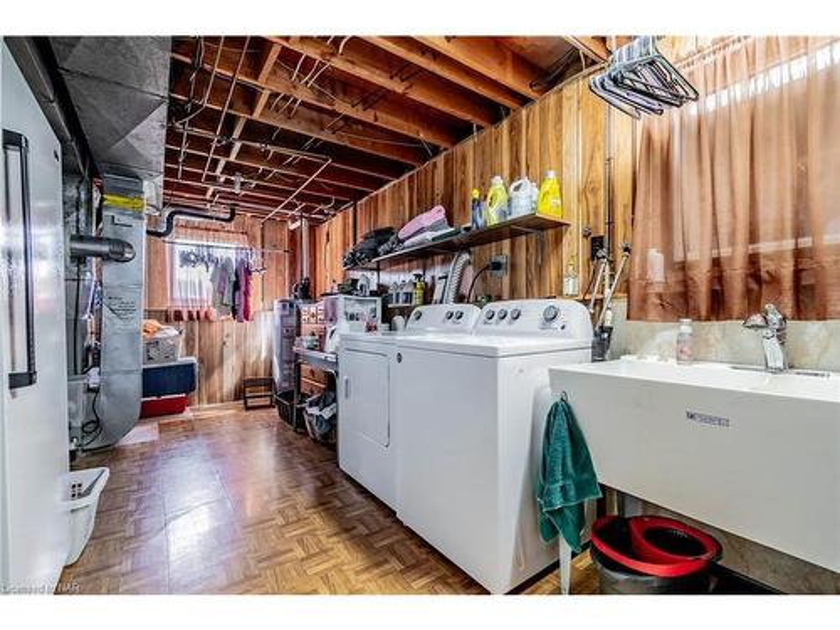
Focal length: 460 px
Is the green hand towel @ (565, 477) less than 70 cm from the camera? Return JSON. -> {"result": false}
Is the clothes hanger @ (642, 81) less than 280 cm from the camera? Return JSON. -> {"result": true}
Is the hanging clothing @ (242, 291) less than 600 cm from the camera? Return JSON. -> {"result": true}
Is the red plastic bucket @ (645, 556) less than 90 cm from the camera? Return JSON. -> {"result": false}
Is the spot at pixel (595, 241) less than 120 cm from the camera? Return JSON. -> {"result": false}
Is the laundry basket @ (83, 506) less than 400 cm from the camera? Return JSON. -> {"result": true}
